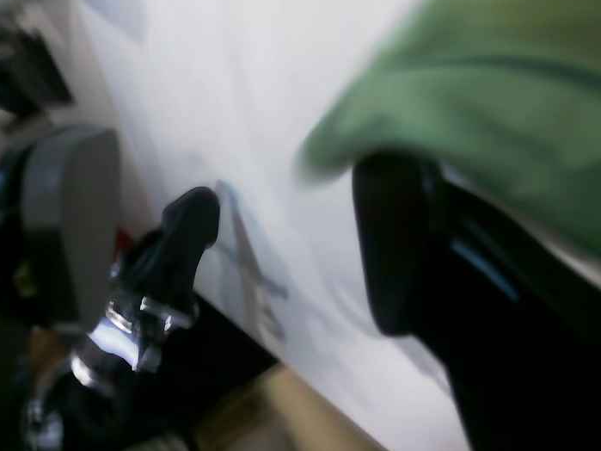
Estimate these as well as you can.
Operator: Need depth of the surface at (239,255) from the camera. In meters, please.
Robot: approximately 0.383 m
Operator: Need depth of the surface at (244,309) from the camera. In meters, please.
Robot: approximately 0.453 m
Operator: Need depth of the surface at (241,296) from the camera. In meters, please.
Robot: approximately 0.441 m
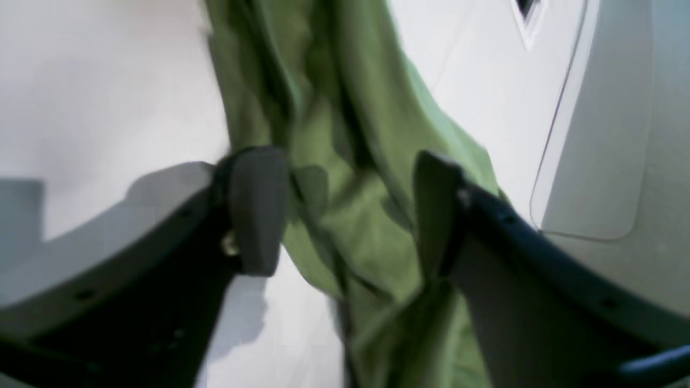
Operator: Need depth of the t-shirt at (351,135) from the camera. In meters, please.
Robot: approximately 0.187 m
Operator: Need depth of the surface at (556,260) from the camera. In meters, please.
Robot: approximately 0.061 m
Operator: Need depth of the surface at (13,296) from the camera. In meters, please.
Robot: approximately 0.105 m
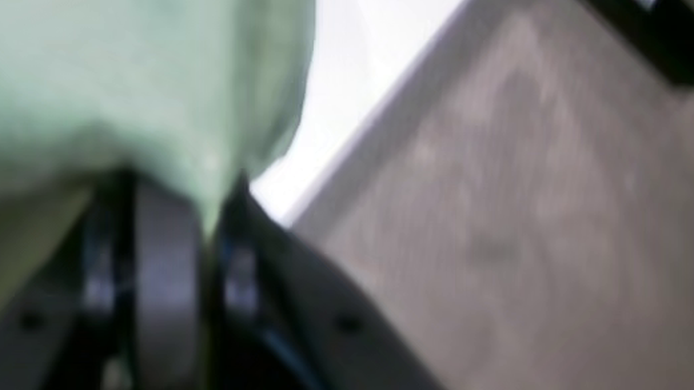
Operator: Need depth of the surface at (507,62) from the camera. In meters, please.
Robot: approximately 0.988 m
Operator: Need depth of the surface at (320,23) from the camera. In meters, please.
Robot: approximately 0.225 m
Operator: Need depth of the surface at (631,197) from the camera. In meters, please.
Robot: approximately 1.051 m
